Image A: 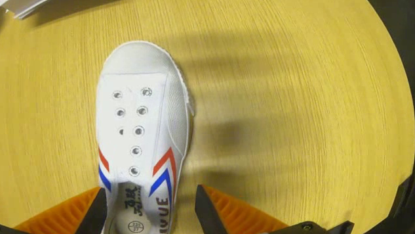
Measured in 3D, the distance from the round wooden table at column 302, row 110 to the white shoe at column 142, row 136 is 16.4 cm.
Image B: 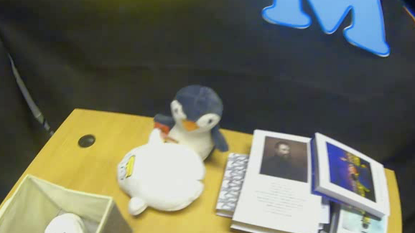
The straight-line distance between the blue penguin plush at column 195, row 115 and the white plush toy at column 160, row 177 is 14.9 cm.
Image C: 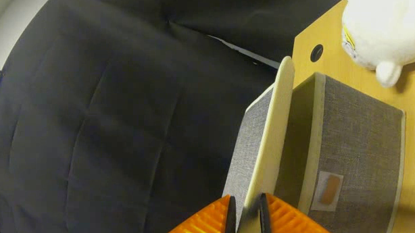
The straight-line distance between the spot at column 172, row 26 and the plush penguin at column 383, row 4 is 101.3 cm.
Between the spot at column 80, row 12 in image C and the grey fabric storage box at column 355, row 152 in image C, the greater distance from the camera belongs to the spot at column 80, row 12 in image C.
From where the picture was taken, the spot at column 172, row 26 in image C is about 103.2 cm away.
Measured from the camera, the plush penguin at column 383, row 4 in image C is 17.2 cm away.
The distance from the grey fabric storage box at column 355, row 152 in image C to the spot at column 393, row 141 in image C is 8.6 cm.
